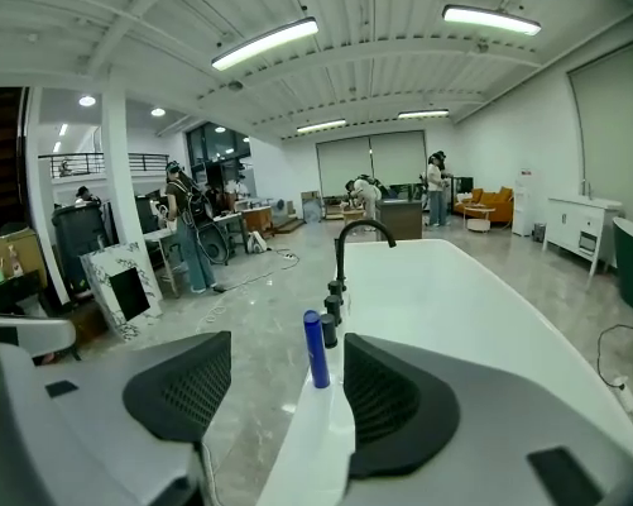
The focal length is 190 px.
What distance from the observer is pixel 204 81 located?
6.346 feet

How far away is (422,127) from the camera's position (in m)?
4.423

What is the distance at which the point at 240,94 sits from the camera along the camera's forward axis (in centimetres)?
253.6

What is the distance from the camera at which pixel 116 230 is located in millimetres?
1475

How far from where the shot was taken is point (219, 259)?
2.097 metres

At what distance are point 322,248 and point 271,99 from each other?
10.169ft

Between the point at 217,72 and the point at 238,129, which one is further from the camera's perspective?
the point at 238,129

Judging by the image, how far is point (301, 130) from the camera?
4274 mm

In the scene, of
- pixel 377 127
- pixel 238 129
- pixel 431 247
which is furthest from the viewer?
pixel 377 127

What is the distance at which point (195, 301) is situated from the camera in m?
1.820

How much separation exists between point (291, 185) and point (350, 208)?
1.974 meters

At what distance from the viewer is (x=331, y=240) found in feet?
12.201

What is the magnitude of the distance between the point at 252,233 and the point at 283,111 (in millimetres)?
2990

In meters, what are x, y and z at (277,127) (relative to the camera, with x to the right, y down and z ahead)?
(-0.941, -3.286, 4.338)

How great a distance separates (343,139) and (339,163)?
0.686m

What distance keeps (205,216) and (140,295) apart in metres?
1.074

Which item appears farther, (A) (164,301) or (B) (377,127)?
(B) (377,127)

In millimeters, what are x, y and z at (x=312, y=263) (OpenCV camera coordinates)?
(-51, 152, 2688)

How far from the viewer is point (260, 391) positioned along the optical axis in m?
0.893

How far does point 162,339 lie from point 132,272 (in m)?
0.662

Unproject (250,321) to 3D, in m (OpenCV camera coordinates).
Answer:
(-0.538, 0.586, 1.494)

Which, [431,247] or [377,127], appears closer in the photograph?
[431,247]

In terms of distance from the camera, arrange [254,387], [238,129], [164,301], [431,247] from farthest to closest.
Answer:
[238,129], [164,301], [431,247], [254,387]
